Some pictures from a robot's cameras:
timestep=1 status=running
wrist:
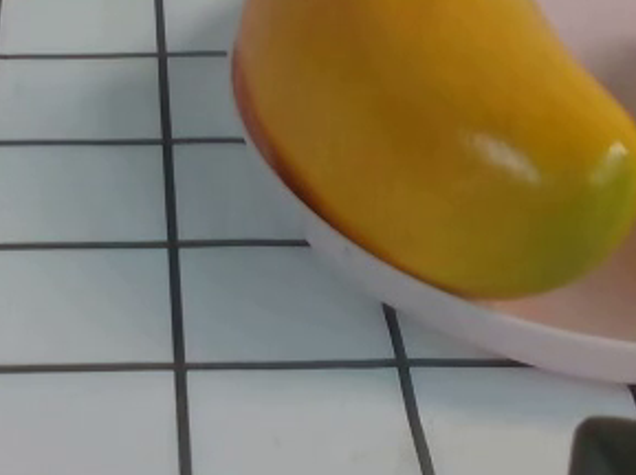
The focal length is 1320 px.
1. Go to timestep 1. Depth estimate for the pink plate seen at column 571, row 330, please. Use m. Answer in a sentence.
The pink plate seen at column 571, row 330 sits 0.300 m from the camera.
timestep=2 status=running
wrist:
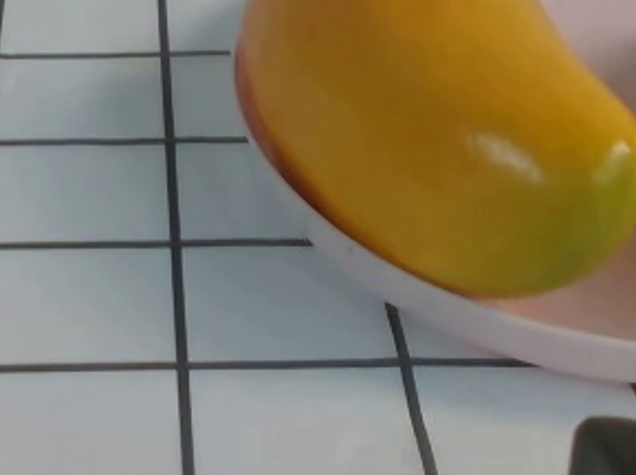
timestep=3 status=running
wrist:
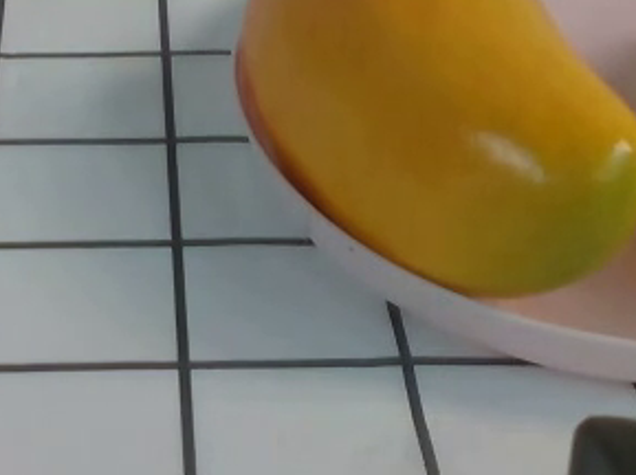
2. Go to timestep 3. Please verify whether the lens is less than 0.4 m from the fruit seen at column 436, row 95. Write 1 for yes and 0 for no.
1
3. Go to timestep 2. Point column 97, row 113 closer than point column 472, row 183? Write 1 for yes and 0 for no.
0
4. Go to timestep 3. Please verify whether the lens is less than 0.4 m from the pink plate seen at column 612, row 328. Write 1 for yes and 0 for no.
1
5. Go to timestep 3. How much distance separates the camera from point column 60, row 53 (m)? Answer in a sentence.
The z-distance from the camera to point column 60, row 53 is 0.371 m.
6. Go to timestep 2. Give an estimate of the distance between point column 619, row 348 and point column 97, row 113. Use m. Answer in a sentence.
In the real scene, point column 619, row 348 and point column 97, row 113 are separated by 0.151 m, point to point.
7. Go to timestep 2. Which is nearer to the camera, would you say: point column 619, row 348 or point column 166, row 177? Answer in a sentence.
Of point column 619, row 348 and point column 166, row 177, the shallower in depth is point column 619, row 348.
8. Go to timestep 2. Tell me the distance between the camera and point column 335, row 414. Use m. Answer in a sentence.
The camera depth at point column 335, row 414 is 0.279 m.
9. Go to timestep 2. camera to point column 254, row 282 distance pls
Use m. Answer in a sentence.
The distance between the lens and point column 254, row 282 is 0.308 m.
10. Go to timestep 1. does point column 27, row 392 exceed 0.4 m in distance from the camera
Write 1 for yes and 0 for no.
0
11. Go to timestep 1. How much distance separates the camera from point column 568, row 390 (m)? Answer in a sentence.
Along the camera's viewing axis, point column 568, row 390 is 0.290 m out.
